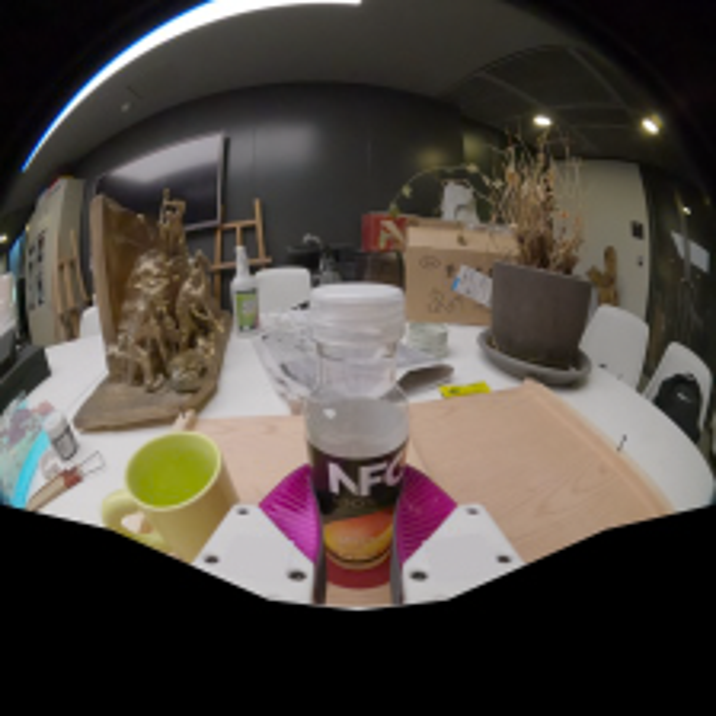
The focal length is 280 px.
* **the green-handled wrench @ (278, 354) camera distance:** Not in frame.
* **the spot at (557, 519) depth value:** 178 millimetres.
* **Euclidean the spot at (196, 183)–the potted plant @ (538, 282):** 2457 millimetres.
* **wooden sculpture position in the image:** (151, 311)
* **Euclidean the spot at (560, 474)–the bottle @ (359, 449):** 282 millimetres.
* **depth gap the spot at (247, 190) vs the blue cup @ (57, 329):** Blue cup not visible.
